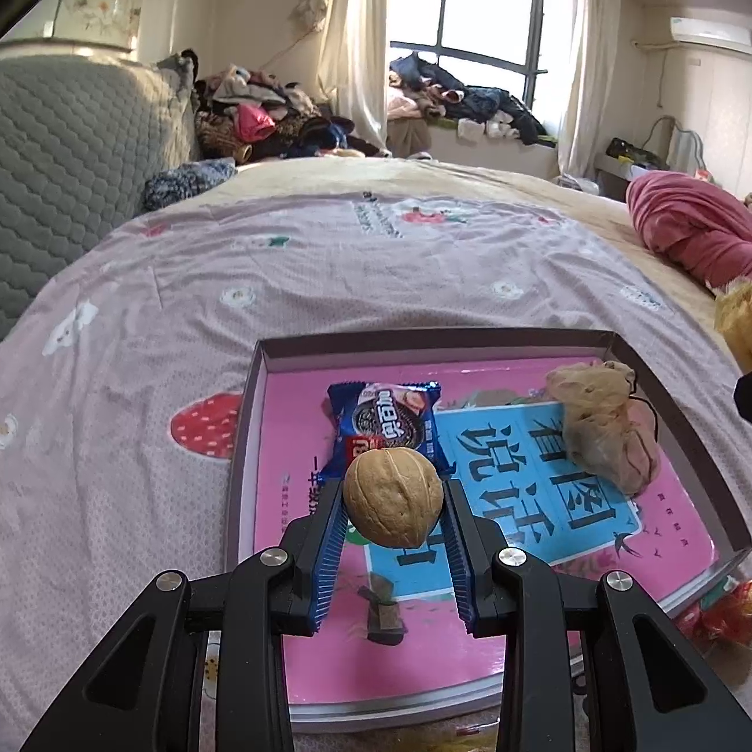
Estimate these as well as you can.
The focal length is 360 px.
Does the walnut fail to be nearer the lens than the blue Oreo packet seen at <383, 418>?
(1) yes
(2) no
(2)
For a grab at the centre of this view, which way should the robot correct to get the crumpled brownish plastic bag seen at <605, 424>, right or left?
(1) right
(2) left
(1)
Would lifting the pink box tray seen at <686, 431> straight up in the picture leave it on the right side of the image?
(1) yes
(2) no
(1)
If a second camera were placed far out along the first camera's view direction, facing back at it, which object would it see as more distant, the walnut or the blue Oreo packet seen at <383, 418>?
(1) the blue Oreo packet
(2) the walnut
(2)
